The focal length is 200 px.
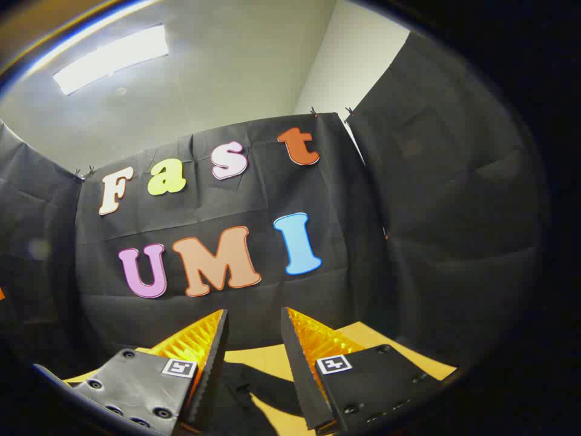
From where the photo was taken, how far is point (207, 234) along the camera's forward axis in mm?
872

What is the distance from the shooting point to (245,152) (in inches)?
43.18

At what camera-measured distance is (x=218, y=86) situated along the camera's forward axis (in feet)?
5.660

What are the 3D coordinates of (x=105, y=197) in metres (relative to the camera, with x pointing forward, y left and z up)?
(0.872, 1.167, 0.196)

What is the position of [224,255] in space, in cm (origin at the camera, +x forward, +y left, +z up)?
(83.5, 29.0, -18.8)

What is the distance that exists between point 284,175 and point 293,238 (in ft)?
1.281

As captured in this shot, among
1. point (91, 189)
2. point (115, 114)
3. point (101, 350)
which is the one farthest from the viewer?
point (115, 114)

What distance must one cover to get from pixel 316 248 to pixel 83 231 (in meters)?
1.398

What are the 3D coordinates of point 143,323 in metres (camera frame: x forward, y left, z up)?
(0.611, 0.657, -0.553)

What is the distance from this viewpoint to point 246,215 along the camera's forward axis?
0.934 meters

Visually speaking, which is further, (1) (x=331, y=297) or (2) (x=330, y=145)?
(2) (x=330, y=145)

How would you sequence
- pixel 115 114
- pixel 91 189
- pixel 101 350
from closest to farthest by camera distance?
1. pixel 101 350
2. pixel 91 189
3. pixel 115 114

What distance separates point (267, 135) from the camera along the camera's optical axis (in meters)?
1.171

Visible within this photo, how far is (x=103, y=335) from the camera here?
0.485 metres

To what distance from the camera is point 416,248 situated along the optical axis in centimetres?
80.9

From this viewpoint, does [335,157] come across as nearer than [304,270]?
No

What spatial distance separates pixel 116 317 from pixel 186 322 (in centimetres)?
40.9

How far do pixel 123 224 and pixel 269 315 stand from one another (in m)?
0.950

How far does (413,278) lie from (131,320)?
4.571 ft

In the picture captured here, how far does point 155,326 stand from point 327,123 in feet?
5.607

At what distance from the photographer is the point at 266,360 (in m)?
0.565

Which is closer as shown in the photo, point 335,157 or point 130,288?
point 130,288

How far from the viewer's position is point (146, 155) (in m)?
1.042
